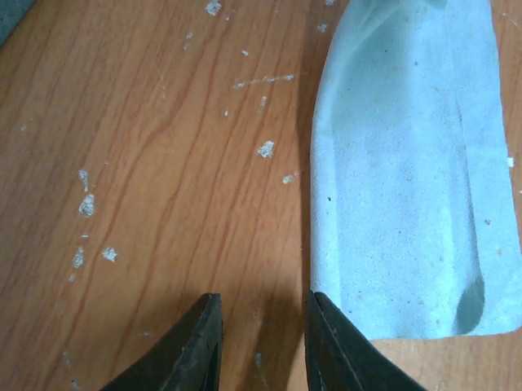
Does the cloth seen at <416, 250> lie closer than 84 mm to the tips of the claw? (yes/no)
=> Yes
